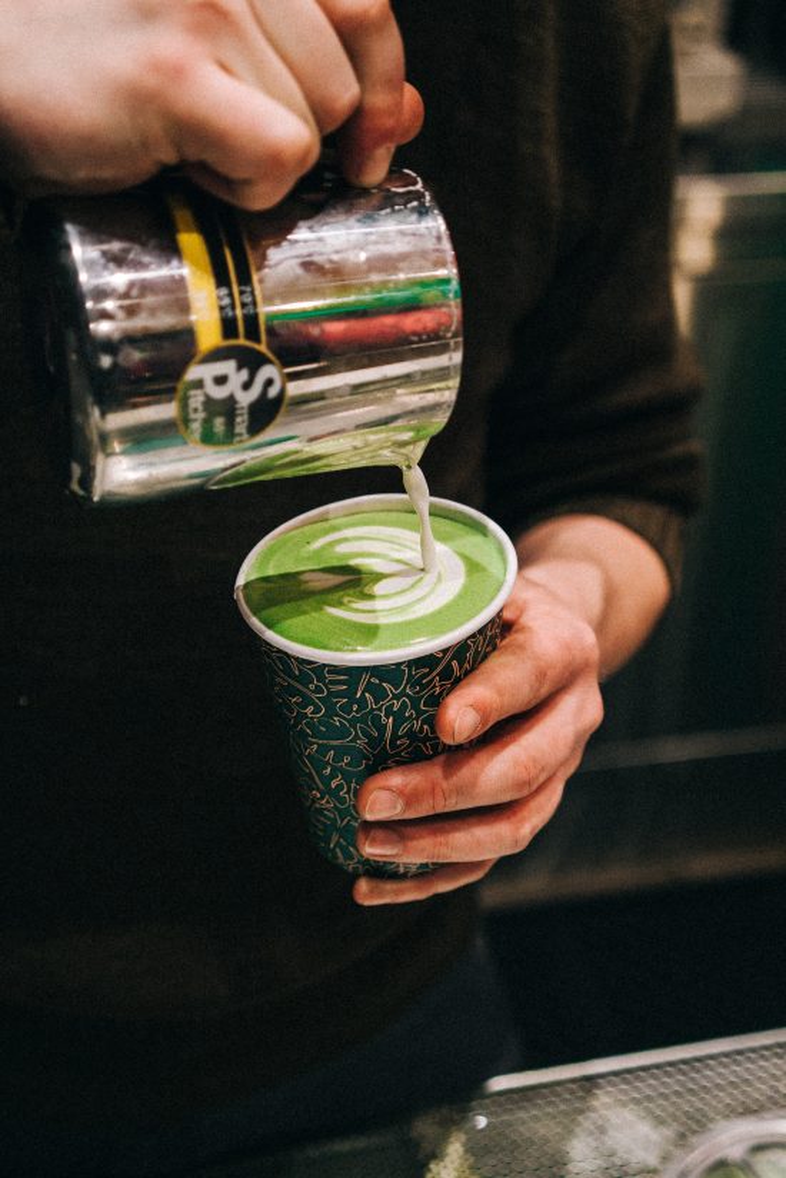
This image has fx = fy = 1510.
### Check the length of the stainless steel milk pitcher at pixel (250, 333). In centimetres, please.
11.2 centimetres

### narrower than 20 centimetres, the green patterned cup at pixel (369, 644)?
yes

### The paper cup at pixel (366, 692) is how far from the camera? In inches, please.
18.6 inches

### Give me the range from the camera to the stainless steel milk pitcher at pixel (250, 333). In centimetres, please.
40.6 centimetres

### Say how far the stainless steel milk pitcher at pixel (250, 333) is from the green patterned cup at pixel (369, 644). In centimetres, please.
11.3 centimetres

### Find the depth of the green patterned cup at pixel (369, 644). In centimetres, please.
47.3 centimetres

